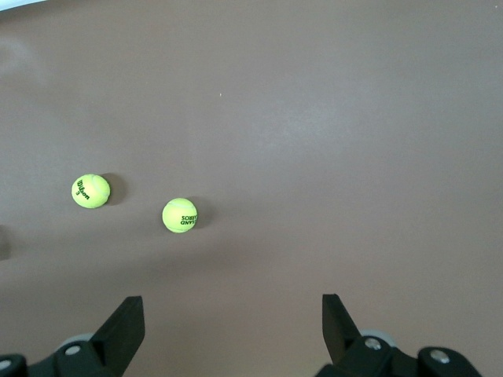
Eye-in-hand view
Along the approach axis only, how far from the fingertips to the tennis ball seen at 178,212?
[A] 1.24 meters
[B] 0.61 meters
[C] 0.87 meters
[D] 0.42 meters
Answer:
D
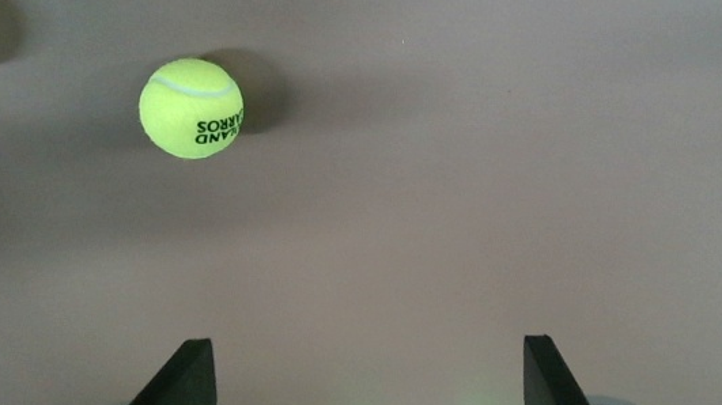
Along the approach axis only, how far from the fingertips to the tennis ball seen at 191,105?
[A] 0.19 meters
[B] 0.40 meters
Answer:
A
